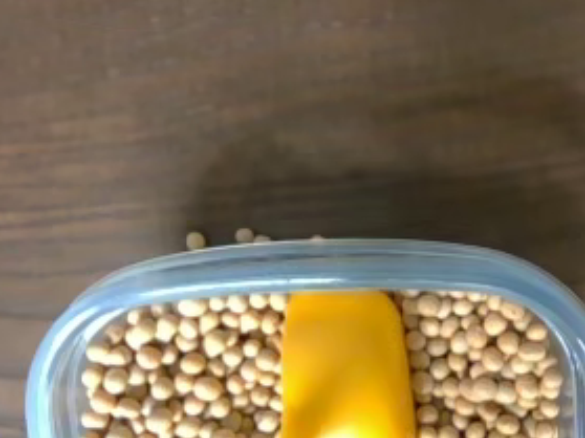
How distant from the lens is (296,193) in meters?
0.245

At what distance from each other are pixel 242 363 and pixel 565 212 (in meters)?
0.121

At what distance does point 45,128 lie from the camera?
0.261 meters

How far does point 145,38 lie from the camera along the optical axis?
0.819 ft

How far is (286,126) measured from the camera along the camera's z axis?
0.798 ft

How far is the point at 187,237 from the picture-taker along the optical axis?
25.3cm

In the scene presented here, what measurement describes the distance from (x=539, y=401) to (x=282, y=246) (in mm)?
87

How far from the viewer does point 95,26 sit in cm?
25.3

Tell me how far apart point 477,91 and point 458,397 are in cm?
10.3

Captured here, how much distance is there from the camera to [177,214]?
0.255 metres

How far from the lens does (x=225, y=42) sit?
0.244 m

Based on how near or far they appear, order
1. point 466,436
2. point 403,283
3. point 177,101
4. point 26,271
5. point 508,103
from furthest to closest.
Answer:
point 26,271 → point 177,101 → point 508,103 → point 466,436 → point 403,283

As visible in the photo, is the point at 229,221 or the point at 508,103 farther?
the point at 229,221

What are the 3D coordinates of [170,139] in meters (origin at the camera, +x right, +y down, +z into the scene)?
(-0.042, -0.028, 0.252)

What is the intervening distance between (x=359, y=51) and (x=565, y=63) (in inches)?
2.73

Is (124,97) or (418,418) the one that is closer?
(418,418)

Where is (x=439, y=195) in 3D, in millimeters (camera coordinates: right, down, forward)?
(52, -8, 235)

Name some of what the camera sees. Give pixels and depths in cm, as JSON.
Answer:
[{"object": "yellow scoop", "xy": [342, 407], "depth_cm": 17.7}]
